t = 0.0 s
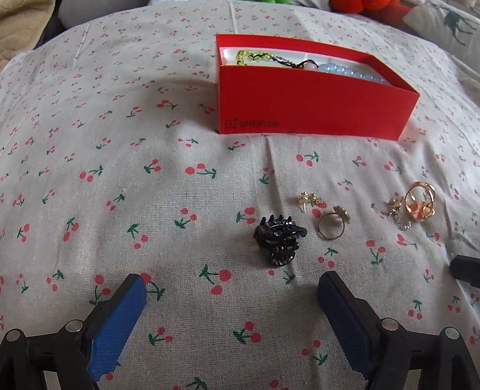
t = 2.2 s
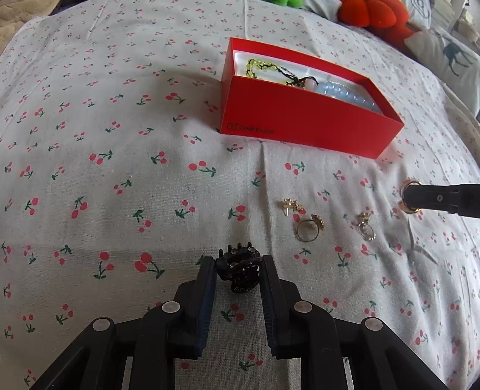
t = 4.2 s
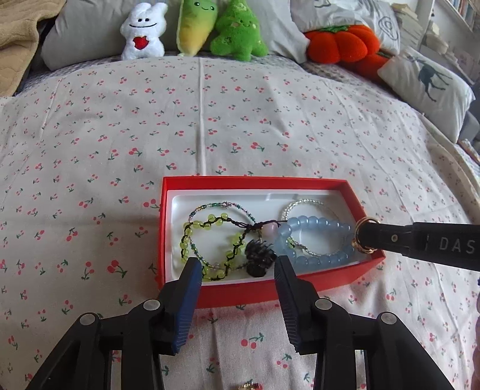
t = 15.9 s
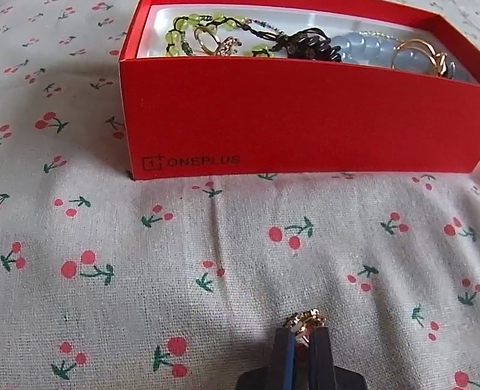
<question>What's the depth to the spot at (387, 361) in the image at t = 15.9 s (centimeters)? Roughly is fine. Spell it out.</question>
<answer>eleven centimetres</answer>
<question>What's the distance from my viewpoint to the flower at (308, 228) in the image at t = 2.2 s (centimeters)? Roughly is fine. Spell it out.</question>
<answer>sixteen centimetres</answer>
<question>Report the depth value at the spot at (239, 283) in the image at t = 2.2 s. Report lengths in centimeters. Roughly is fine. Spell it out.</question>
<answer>eleven centimetres</answer>
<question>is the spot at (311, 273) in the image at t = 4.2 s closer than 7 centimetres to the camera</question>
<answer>no</answer>
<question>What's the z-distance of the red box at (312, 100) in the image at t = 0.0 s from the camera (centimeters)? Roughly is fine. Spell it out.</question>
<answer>seventeen centimetres</answer>
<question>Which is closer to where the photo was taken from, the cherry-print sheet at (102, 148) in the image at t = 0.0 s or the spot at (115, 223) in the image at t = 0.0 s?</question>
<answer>the spot at (115, 223) in the image at t = 0.0 s</answer>
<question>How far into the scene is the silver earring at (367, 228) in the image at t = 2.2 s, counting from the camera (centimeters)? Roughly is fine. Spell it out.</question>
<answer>seventeen centimetres</answer>
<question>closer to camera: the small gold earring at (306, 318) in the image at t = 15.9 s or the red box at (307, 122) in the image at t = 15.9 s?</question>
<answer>the small gold earring</answer>
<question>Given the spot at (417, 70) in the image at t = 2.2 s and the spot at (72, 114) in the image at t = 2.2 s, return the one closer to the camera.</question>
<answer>the spot at (72, 114) in the image at t = 2.2 s</answer>
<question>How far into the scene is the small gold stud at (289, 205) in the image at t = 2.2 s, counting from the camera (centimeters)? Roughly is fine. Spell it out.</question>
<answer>seventeen centimetres</answer>
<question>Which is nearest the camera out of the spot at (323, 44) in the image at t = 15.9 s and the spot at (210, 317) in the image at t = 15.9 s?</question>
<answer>the spot at (210, 317) in the image at t = 15.9 s</answer>
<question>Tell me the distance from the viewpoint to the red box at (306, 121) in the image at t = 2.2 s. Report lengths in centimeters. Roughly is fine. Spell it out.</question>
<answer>nineteen centimetres</answer>
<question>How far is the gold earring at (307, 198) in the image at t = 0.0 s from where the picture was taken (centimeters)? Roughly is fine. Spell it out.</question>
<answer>fifteen centimetres</answer>
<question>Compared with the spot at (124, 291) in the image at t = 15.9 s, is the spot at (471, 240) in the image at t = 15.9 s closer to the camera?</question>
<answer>no</answer>
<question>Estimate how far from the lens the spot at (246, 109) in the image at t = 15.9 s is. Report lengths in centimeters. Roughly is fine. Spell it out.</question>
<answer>fourteen centimetres</answer>
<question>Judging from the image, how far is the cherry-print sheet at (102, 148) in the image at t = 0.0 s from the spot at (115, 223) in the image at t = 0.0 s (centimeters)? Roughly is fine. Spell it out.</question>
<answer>seven centimetres</answer>
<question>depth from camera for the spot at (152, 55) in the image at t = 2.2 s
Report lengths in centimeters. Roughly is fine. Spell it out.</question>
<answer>twenty-five centimetres</answer>
